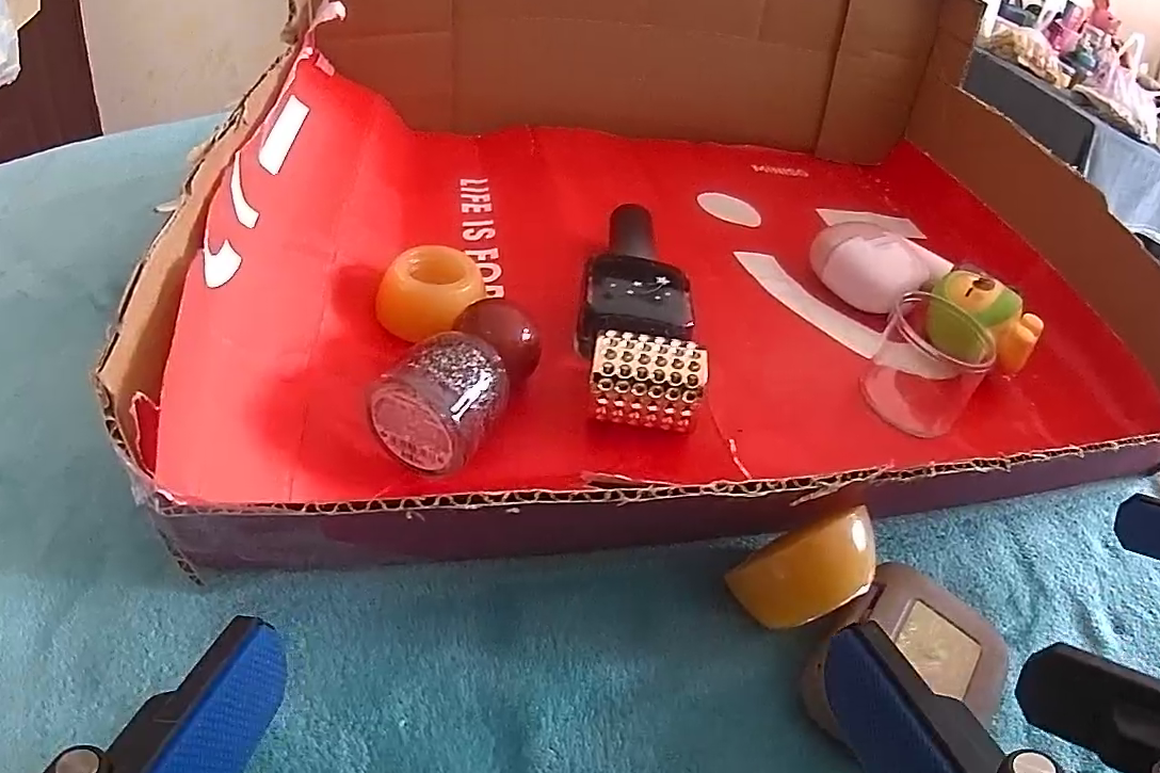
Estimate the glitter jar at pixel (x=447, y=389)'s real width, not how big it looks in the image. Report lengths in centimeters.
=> 2.7 centimeters
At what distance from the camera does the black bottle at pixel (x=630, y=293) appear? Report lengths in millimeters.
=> 194 millimeters
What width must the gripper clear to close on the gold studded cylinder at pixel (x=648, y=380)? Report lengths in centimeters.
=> 3.0 centimeters
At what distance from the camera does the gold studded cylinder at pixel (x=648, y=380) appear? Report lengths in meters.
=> 0.168 meters
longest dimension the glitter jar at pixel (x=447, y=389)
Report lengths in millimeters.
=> 52 millimeters
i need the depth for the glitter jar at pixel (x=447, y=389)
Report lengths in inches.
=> 6.2 inches
